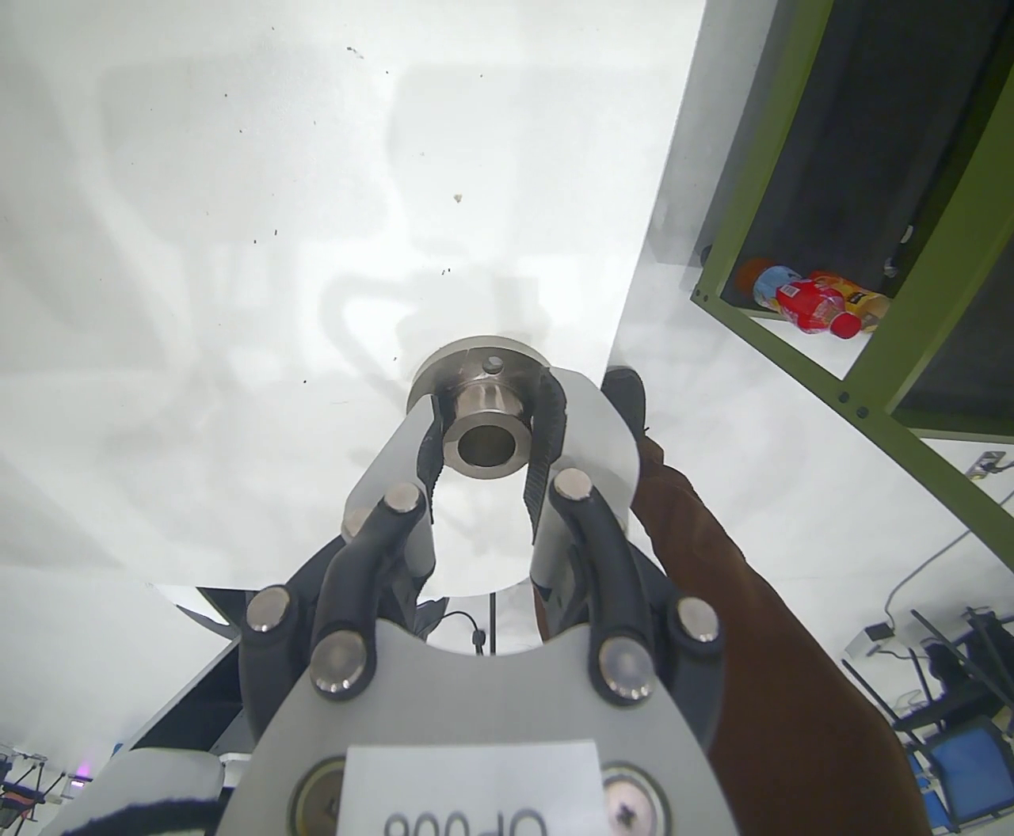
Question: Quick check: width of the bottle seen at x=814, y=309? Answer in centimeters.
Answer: 6.1 cm.

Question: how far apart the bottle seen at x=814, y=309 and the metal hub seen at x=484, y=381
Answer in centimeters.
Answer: 55.6 cm.

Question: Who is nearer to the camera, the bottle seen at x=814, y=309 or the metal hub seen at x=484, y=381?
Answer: The metal hub.

